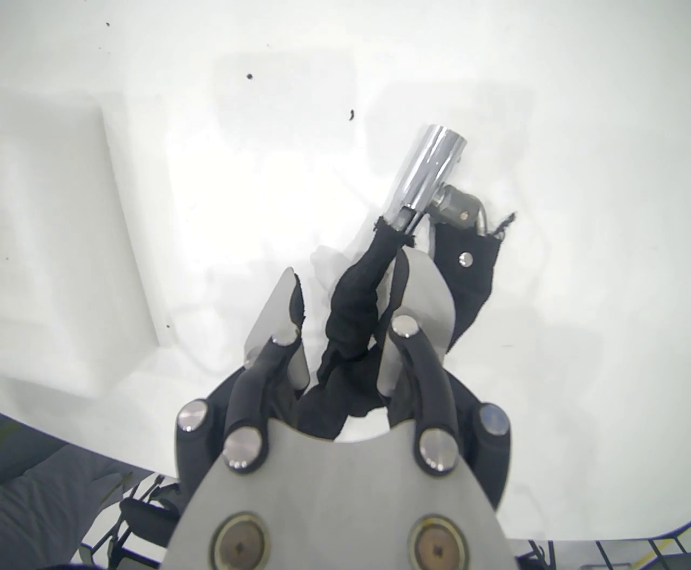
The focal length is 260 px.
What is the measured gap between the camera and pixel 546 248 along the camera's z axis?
13.0 cm

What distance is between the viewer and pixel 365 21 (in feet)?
0.342

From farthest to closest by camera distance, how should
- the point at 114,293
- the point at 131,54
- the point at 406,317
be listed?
1. the point at 114,293
2. the point at 131,54
3. the point at 406,317

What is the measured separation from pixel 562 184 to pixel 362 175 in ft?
0.313

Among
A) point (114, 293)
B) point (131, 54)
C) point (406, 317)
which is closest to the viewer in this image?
point (406, 317)

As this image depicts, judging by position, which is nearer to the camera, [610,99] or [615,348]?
[610,99]

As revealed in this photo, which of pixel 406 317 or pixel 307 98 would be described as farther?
pixel 307 98

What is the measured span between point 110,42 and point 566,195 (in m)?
0.238

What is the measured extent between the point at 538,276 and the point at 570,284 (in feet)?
0.062

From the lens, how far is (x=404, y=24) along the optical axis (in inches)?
4.07

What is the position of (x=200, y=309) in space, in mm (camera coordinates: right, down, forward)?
(-94, 21, 164)

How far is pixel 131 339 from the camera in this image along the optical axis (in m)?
0.159

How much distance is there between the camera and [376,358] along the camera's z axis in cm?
14.0

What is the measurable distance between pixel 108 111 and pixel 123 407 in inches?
9.12

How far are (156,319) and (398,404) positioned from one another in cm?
17.5

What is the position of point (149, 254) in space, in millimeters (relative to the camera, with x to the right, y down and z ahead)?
(-120, -13, 154)

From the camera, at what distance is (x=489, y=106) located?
11.1cm

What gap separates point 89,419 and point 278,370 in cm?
29.3

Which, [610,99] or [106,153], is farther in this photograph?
[106,153]

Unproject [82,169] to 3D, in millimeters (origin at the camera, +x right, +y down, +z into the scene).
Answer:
(-132, -54, 119)

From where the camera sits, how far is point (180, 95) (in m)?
0.121

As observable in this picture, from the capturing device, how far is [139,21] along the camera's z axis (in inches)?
4.31

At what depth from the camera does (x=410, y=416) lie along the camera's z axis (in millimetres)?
67
